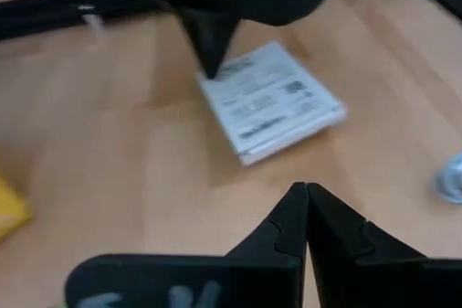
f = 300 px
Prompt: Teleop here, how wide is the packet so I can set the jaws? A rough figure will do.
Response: Approximately 86 mm.

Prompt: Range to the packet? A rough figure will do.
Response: That's 237 mm.

